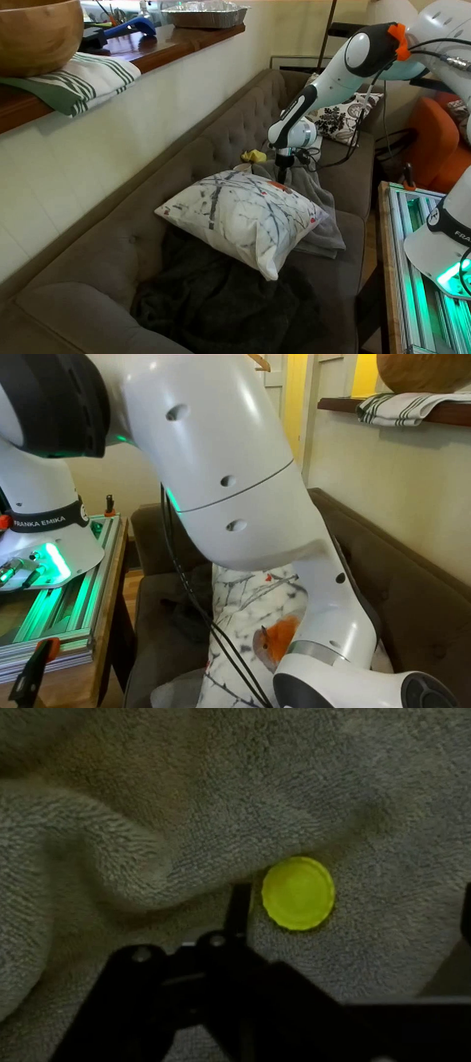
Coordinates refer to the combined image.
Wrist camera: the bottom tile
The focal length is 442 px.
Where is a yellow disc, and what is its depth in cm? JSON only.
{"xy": [298, 893], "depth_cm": 18.4}
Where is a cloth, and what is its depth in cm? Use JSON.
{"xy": [313, 778], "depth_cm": 17.7}
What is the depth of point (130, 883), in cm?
16.3
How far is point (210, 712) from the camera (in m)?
0.17
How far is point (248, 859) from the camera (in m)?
0.18
